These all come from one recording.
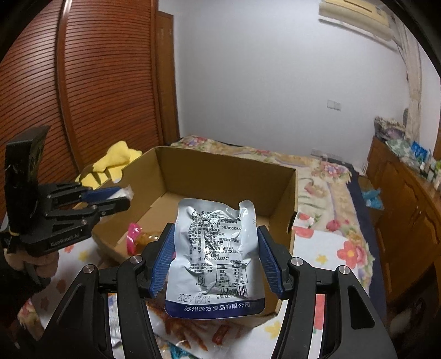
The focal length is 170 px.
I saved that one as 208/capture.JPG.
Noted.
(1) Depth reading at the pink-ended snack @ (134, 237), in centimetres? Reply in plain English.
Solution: Close to 26.3 cm.
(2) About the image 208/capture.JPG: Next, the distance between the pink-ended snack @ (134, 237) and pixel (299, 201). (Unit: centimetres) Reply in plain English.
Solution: roughly 78.0 cm
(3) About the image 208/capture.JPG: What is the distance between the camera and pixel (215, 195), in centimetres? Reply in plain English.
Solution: About 36.5 cm from the camera.
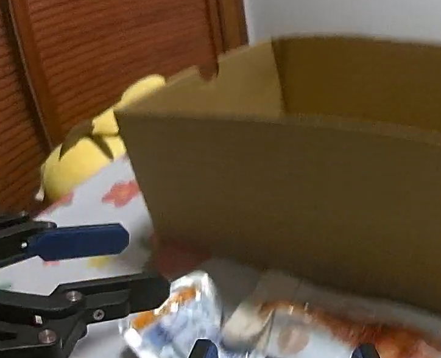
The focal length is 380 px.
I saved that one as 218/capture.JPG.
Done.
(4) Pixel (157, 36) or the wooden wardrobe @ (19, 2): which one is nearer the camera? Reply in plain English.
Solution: That's the wooden wardrobe @ (19, 2).
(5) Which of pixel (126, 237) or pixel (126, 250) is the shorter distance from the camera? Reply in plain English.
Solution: Pixel (126, 237) is the nearer one.
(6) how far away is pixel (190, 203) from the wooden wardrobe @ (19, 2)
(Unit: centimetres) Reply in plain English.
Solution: Just about 78.8 cm.
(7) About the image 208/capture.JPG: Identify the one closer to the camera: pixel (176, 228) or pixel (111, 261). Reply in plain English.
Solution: It looks like pixel (176, 228) is nearer.
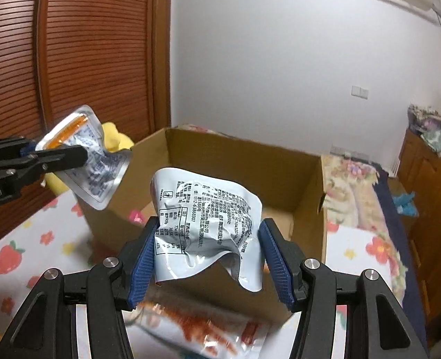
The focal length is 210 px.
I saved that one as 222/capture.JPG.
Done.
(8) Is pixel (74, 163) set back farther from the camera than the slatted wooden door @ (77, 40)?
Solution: No.
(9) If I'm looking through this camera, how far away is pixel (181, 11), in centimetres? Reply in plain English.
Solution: It's about 170.0 cm away.
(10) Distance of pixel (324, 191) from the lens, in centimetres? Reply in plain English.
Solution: I'd estimate 24.3 cm.
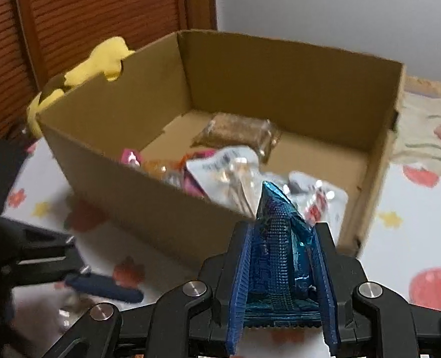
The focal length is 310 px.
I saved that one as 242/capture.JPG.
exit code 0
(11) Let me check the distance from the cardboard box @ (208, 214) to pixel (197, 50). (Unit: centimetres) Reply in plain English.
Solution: They're about 29.6 cm apart.
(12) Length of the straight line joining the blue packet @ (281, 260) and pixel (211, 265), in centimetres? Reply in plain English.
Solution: My estimate is 2.4 cm.
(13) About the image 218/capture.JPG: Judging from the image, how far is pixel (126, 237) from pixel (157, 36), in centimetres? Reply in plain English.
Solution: Best guess: 99.8 cm.
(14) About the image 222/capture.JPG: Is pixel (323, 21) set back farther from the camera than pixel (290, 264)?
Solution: Yes.
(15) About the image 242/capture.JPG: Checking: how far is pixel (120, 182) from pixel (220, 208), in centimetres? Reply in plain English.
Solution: Just about 9.2 cm.
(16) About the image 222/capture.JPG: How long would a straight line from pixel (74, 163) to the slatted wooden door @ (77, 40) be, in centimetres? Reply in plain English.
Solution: My estimate is 90.1 cm.
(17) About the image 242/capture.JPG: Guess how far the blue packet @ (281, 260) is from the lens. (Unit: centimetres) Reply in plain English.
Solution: 10.0 cm, roughly.
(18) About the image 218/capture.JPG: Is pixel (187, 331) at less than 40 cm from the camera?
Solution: Yes.
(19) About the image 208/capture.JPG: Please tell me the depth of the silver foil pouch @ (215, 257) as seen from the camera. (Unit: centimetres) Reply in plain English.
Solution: It's roughly 9.9 cm from the lens.
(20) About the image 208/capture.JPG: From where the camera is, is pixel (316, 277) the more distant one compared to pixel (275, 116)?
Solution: No.
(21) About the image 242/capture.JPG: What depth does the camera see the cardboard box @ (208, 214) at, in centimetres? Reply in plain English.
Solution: 17.1 cm from the camera.
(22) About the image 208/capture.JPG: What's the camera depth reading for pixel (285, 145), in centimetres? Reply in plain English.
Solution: Roughly 185.9 cm.
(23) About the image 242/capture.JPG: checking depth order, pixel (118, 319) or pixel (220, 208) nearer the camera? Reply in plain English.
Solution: pixel (118, 319)
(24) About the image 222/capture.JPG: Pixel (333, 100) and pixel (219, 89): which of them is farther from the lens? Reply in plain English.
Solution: Looks like pixel (219, 89).
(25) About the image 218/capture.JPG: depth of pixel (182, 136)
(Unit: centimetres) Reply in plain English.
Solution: Its depth is about 22.7 cm.
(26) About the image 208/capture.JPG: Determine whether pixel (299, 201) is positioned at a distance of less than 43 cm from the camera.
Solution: No.
